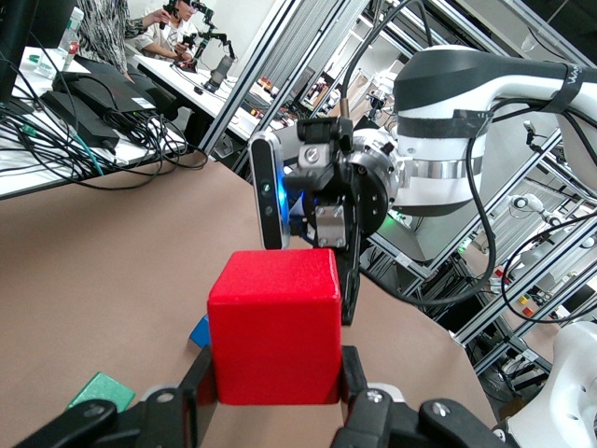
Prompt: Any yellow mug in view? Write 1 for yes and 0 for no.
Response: 0

